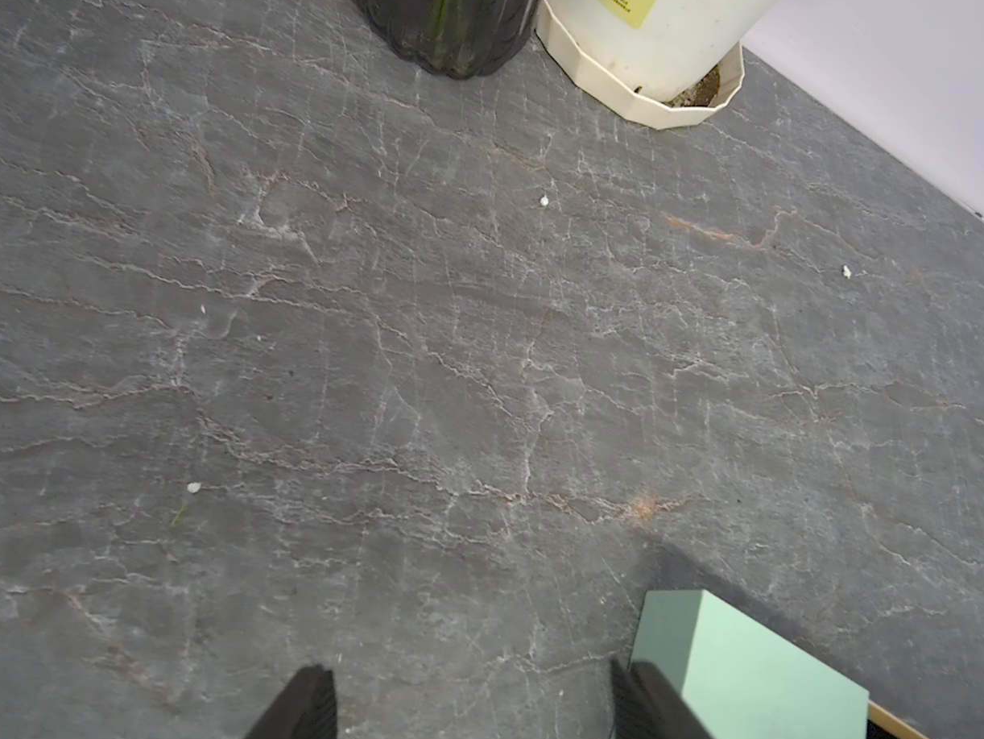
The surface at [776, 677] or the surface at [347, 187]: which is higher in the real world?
the surface at [776, 677]
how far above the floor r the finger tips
approx. 116 millimetres
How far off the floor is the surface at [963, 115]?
approx. 35 millimetres
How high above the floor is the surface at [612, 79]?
approx. 17 millimetres
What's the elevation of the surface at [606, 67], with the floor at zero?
approx. 17 millimetres
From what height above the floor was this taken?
approx. 215 millimetres
